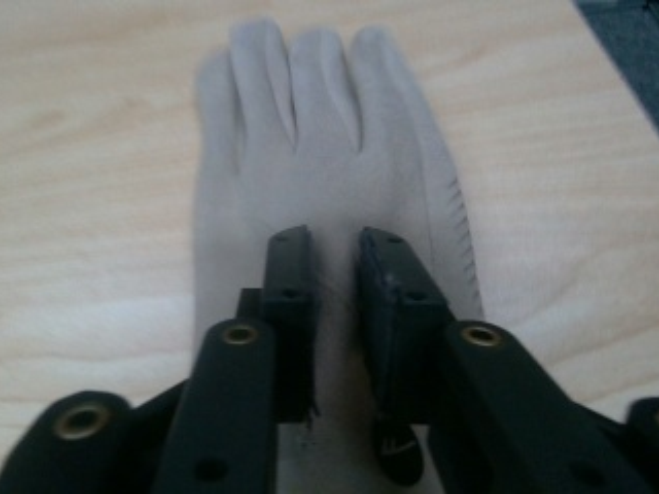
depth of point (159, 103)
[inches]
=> 7.3 in, roughly.
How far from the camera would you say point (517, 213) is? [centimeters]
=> 14.7 cm from the camera.
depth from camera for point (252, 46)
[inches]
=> The camera is 7.5 in from point (252, 46).
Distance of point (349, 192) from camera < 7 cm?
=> No
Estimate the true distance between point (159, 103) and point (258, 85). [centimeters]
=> roughly 4.5 cm
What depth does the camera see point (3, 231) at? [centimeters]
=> It's roughly 15.7 cm from the lens.
